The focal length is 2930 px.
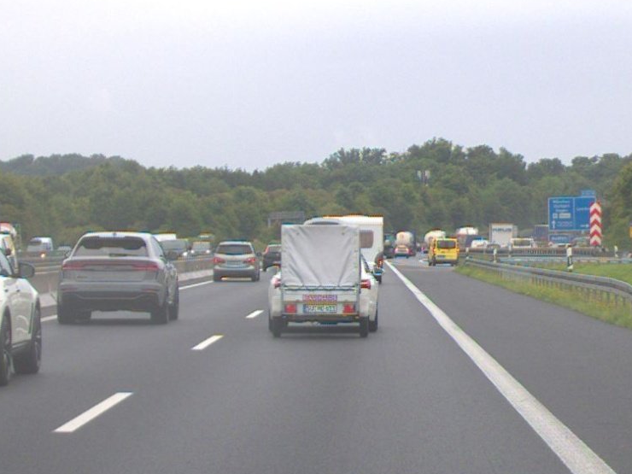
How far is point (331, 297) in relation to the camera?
45543 millimetres

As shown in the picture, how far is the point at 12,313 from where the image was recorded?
29.7 m

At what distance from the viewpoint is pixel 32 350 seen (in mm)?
30467

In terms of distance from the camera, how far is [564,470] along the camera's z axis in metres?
19.3

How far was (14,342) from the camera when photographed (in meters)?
29.6

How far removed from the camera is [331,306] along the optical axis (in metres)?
45.5
